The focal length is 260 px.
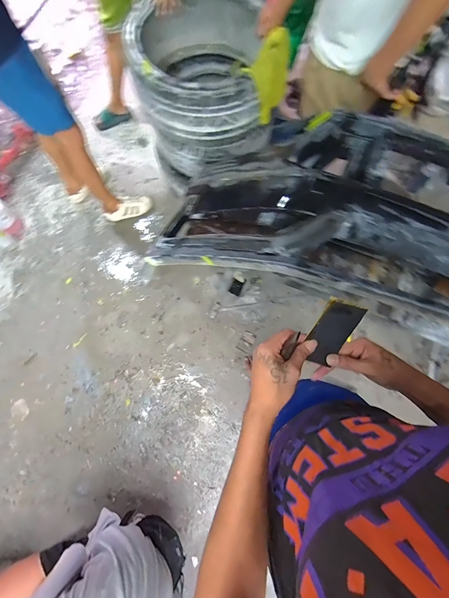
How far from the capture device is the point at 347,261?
824mm

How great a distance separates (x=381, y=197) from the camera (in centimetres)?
57.2

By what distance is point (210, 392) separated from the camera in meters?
1.380

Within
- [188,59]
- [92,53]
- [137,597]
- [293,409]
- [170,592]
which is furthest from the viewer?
[92,53]

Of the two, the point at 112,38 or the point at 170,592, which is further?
the point at 112,38

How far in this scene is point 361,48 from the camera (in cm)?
81.7

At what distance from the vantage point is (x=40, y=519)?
1212 mm

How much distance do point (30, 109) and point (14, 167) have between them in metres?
0.917

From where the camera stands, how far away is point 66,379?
1401mm

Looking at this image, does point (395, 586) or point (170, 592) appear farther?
point (170, 592)

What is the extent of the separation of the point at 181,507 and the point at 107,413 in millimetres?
581

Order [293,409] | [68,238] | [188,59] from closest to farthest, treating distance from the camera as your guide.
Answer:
1. [293,409]
2. [188,59]
3. [68,238]

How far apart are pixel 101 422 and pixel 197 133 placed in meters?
1.469

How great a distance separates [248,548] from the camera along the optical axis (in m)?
0.304

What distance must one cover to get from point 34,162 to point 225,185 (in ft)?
5.716

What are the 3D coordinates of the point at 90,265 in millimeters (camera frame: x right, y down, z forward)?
(-797, -198, 1552)

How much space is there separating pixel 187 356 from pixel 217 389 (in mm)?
238

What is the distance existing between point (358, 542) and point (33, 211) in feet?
6.821

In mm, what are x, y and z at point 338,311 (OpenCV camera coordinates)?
(167, 18, 384)

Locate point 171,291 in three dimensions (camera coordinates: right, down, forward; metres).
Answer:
(-0.312, -0.042, 1.542)

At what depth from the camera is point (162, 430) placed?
134.3 cm

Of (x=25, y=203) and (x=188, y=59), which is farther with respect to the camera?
(x=25, y=203)

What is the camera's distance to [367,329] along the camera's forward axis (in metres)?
1.455
